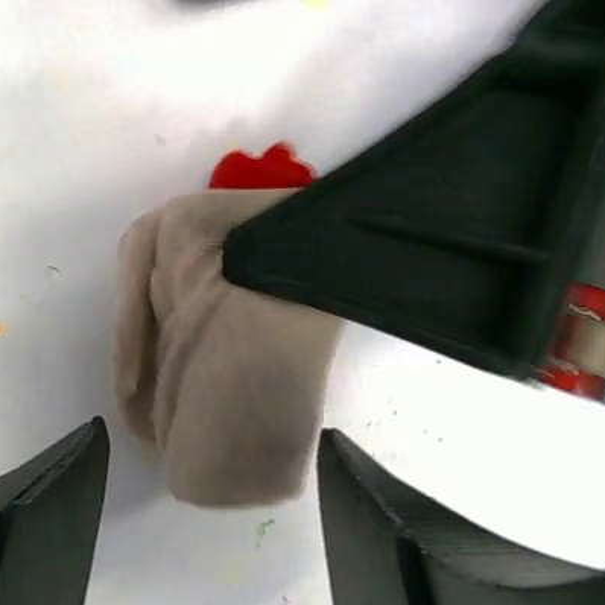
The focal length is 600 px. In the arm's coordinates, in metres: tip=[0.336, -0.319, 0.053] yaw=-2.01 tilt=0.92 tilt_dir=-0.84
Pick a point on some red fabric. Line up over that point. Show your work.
Red fabric: pixel (240, 171)
Where the gripper would land: (203, 435)
Error right in the image ≈ 0.018 m
Error up in the image ≈ 0.074 m
Image right, in the arm's axes = (cos(yaw), sin(yaw)) = (cos(-2.01), sin(-2.01)) = (-0.425, -0.905)
Image up, in the arm's axes = (-sin(yaw), cos(yaw)) = (0.905, -0.425)
Move = error right * image right + error up * image up = 0.018 * (-0.425, -0.905) + 0.074 * (0.905, -0.425) = (0.059, -0.048) m
Goal = tip + move = (0.336, -0.319) + (0.059, -0.048) = (0.395, -0.367) m
Length of the move = sqrt(0.059^2 + (-0.048)^2) = 0.076 m
Lined up to begin with (within 0.02 m)? 0.076 >= 0.02, so no
